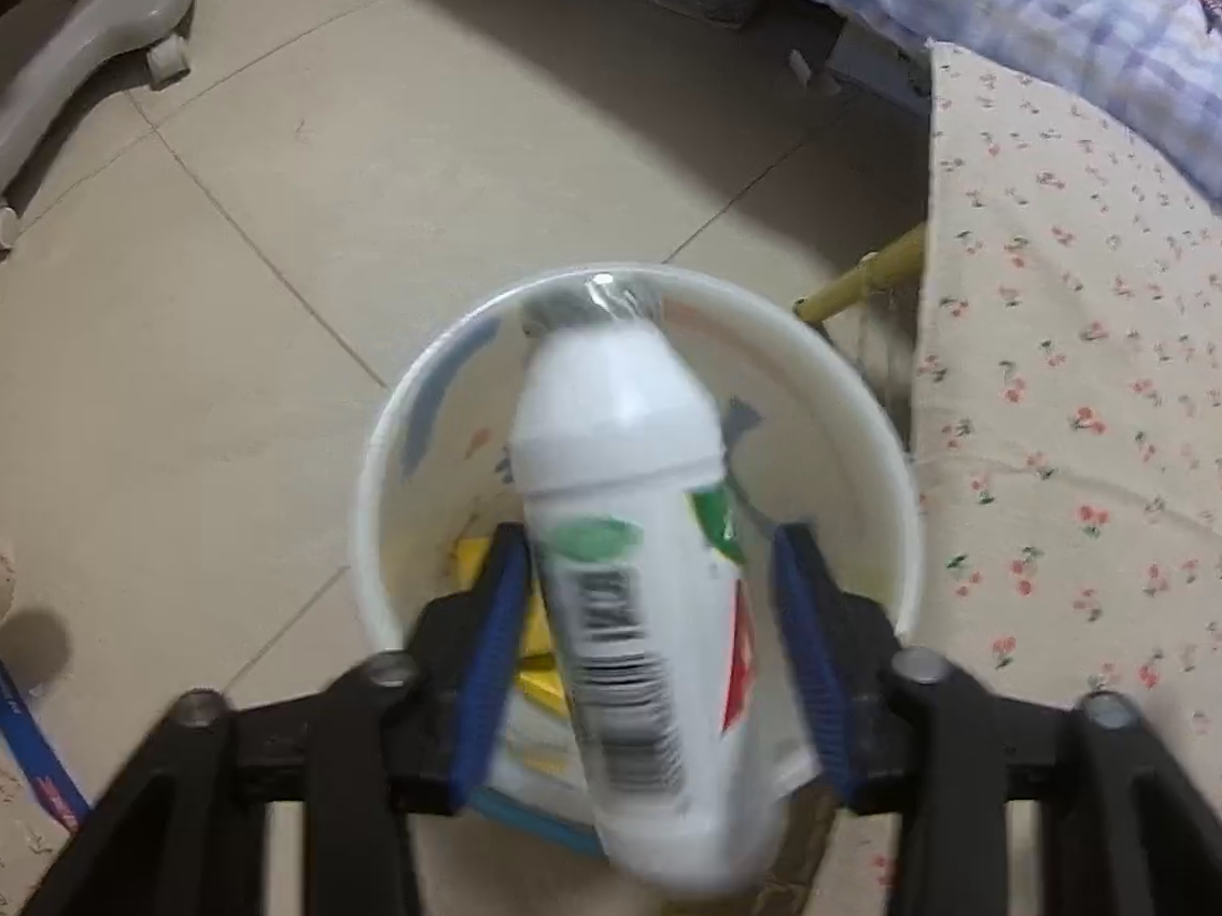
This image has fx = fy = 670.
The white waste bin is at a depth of 22.7 cm.
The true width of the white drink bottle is 3.1 cm.
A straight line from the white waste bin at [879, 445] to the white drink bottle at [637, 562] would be 15.5 cm long.
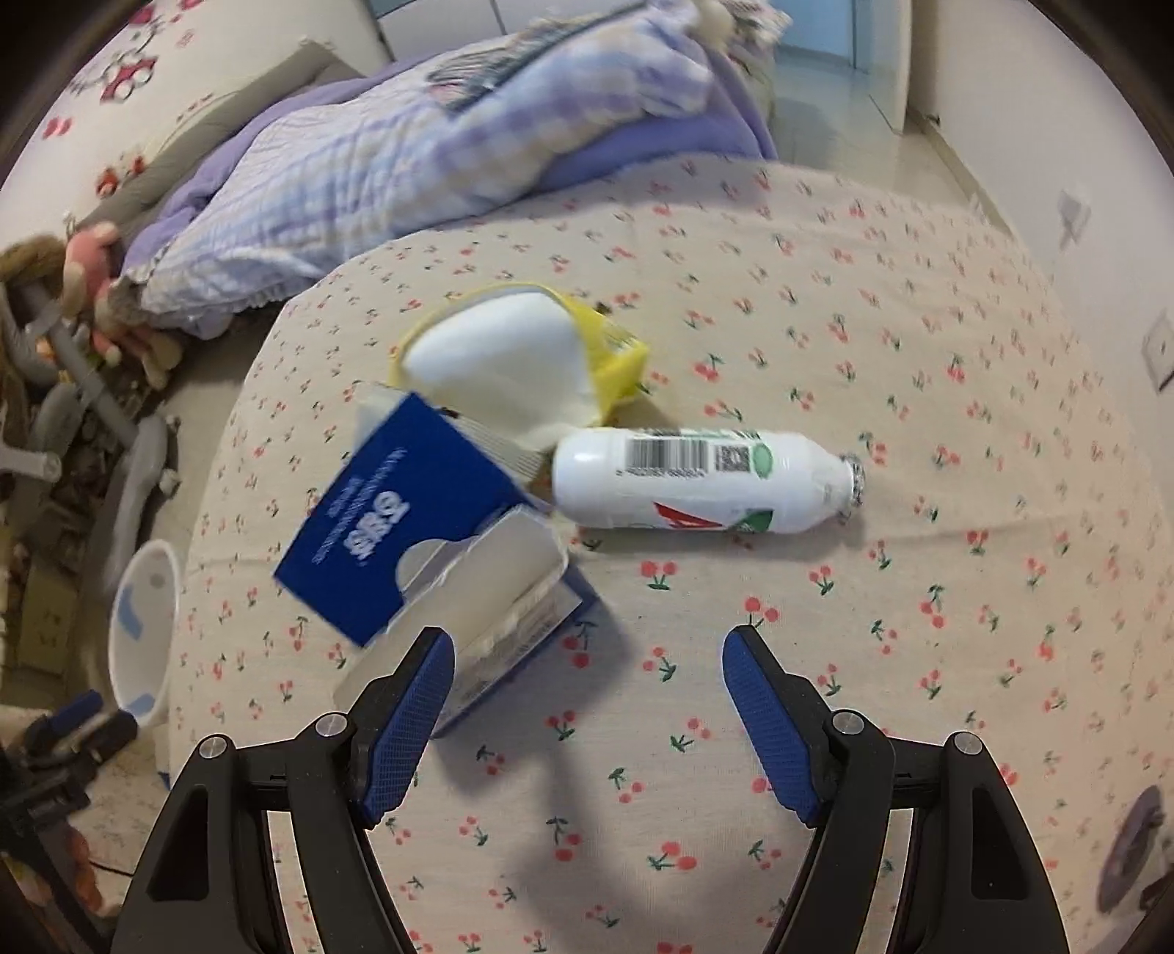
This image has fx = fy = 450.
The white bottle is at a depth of 15.3 cm.
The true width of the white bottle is 3.6 cm.
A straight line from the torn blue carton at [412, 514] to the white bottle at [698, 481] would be 9.9 cm long.
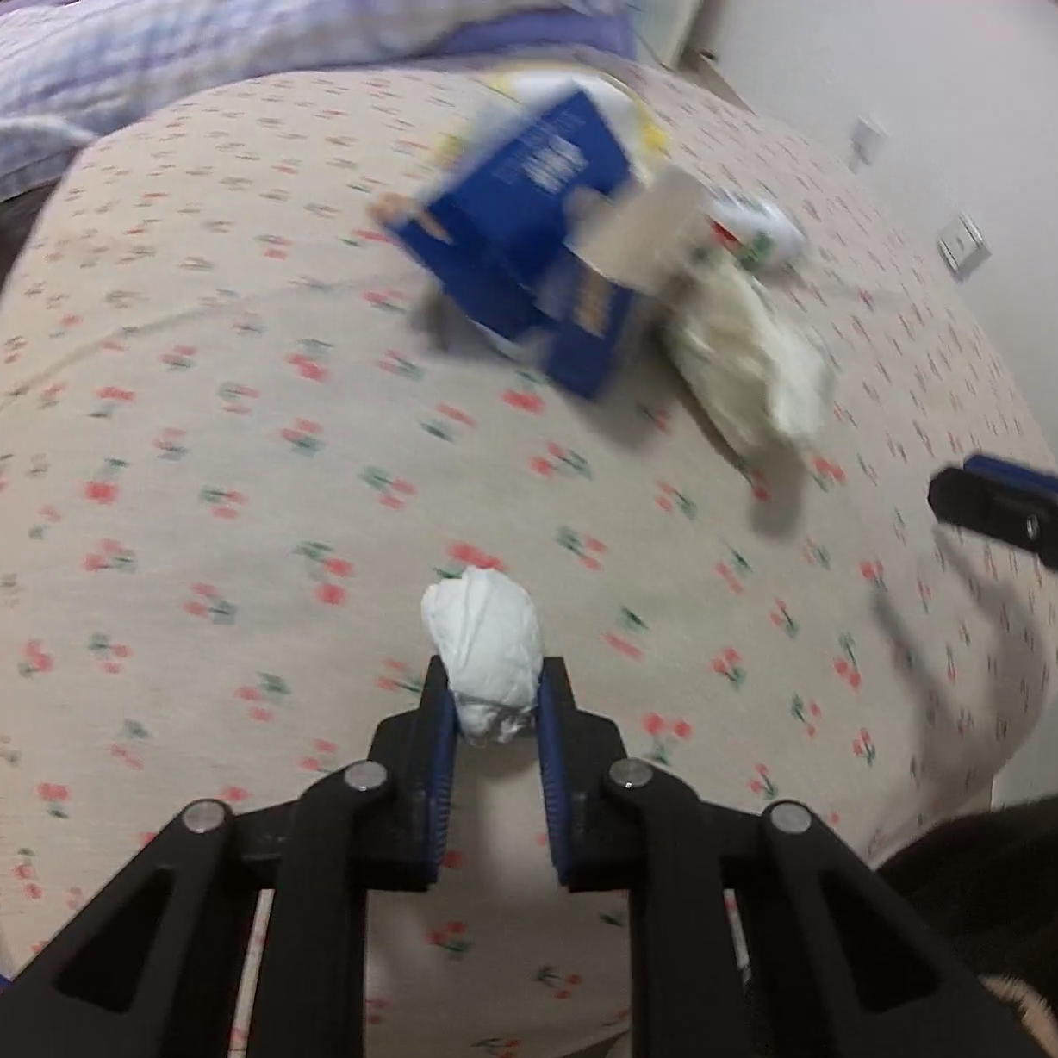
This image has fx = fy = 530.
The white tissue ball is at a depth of 10.4 cm.
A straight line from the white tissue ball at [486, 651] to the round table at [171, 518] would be 11.2 cm long.
